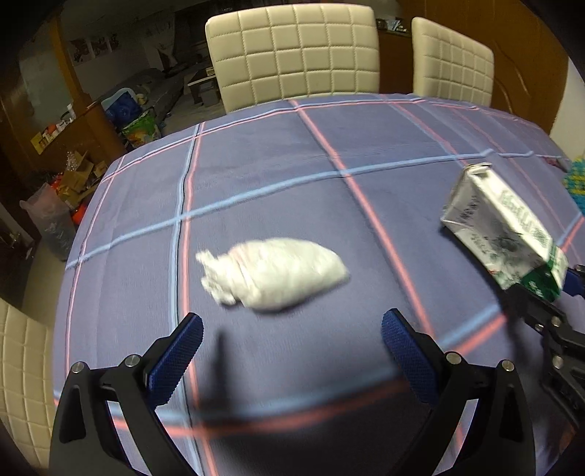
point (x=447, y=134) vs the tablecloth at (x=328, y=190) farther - Point (x=447, y=134).
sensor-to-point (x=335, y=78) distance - 41.9 cm.
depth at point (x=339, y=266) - 13.1 cm.
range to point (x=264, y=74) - 39.1 cm.
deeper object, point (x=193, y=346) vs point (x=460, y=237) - Point (x=460, y=237).
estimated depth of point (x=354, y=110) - 27.1 cm.
